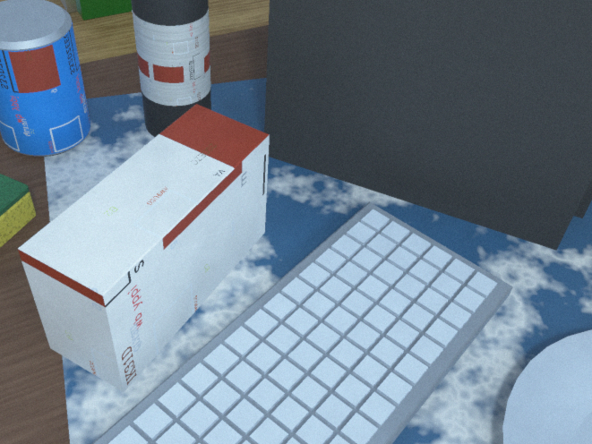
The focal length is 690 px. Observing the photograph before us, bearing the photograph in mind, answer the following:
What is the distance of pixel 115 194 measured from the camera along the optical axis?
0.419 meters

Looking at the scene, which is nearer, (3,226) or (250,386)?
(250,386)

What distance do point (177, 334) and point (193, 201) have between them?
10.3 centimetres

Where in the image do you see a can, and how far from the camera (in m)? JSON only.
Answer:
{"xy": [32, 75], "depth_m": 0.527}

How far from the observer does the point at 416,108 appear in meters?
0.513

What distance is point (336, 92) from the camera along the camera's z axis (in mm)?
532

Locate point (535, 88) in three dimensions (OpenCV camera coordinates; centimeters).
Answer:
(16.3, -9.1, 46.5)

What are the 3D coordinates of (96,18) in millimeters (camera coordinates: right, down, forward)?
(-570, -582, 1972)

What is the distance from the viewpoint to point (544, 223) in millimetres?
535

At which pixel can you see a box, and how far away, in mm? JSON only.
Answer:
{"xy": [149, 243], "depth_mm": 393}

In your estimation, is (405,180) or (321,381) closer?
(321,381)

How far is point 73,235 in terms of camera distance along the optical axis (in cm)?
39.4

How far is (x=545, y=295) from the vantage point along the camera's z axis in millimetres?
514

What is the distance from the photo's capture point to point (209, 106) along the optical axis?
610mm

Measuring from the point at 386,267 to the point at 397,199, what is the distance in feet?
0.311

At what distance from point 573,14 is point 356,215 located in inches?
8.33

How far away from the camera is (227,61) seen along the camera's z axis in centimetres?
71.0

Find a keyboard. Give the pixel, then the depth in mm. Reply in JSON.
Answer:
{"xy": [308, 369], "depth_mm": 437}

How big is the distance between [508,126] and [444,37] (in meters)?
0.081

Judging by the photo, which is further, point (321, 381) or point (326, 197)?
point (326, 197)
